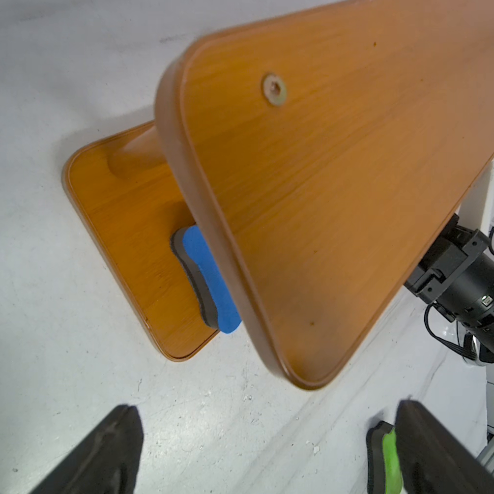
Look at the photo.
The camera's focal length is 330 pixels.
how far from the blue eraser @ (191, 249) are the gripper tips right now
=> 117mm
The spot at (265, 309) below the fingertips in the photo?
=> no
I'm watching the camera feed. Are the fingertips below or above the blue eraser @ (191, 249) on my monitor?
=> below
